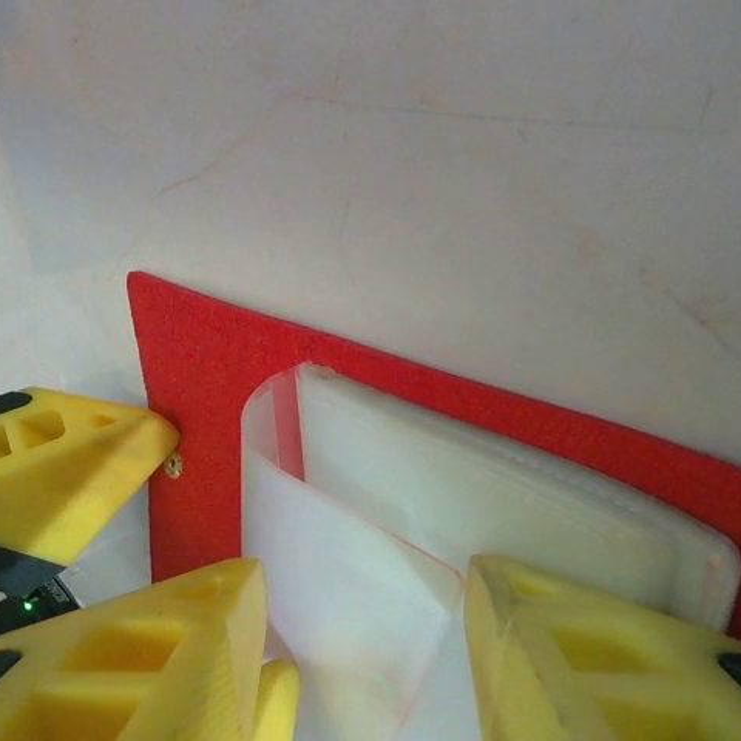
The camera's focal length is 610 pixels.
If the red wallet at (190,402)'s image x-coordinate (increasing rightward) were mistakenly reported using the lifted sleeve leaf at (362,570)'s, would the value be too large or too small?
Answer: too large
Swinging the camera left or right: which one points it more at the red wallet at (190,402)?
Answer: left
